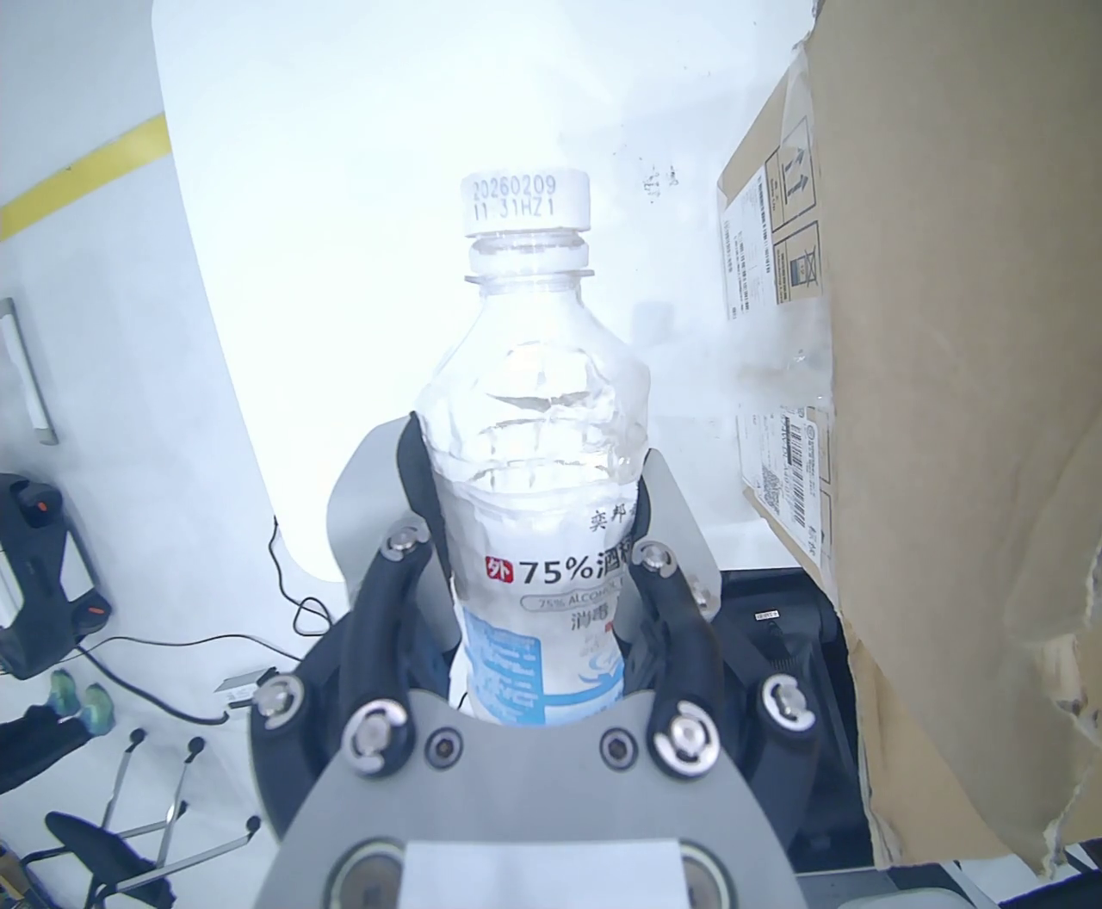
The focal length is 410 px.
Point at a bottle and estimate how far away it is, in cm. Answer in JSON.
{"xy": [534, 386], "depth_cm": 9.2}
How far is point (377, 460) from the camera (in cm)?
10.7
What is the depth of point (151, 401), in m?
1.15
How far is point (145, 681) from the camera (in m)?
1.49
